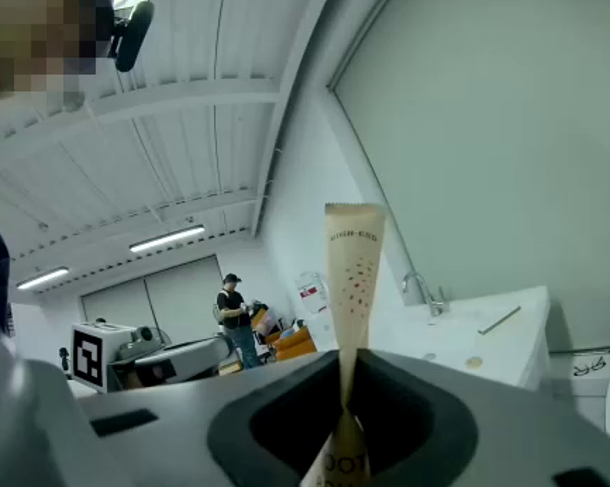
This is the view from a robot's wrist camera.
Is it pixel (275,173) or pixel (533,172) that's farther from the camera? -> Pixel (275,173) is the more distant one.
Which has the lower depth value, pixel (526,89) or pixel (261,69)? -> Pixel (526,89), by the look of it.
the depth at pixel (302,180)? -> It's roughly 202.5 centimetres from the lens.
Pick the nearer of pixel (344,407) and pixel (514,83). -> That would be pixel (344,407).
So how far is pixel (533,172) from pixel (275,173)? -> Approximately 262.1 centimetres.
Q: distance between pixel (344,407) and pixel (261,69)? -> About 211.0 centimetres apart.
